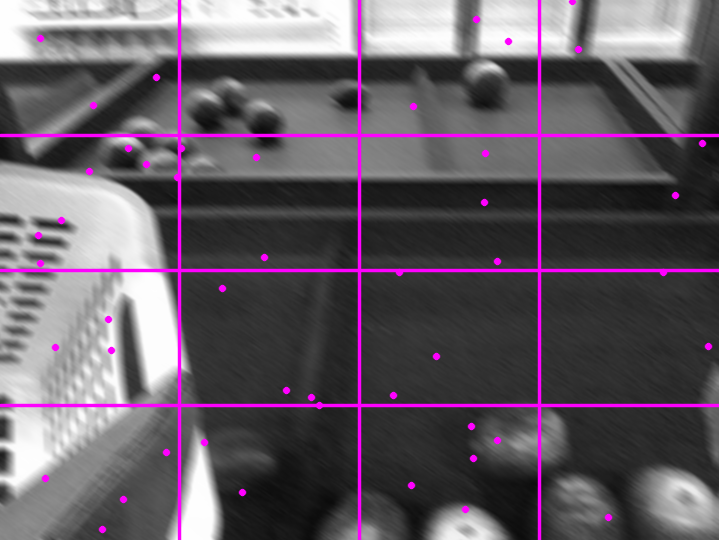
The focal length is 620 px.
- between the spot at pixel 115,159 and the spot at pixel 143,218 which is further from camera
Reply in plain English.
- the spot at pixel 115,159
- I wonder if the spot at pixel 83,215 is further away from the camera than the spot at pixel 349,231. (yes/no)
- no
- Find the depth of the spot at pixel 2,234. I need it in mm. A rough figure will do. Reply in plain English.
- Looks like 430 millimeters.
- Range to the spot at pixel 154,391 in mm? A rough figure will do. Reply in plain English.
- I'd say 92 millimeters.
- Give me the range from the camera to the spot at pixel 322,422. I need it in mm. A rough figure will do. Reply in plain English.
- Somewhere near 603 millimeters.
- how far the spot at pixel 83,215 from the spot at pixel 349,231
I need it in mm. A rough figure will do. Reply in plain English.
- Around 475 millimeters, point to point.
